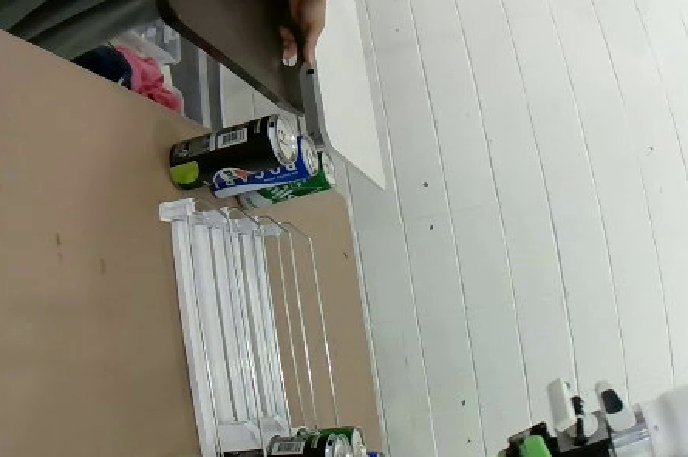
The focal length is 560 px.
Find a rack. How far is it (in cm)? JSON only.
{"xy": [246, 311], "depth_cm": 69.9}
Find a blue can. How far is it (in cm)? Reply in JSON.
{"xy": [232, 182], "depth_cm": 62.7}
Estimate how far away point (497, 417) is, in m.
2.074
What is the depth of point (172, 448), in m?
0.512
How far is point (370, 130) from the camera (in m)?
1.648
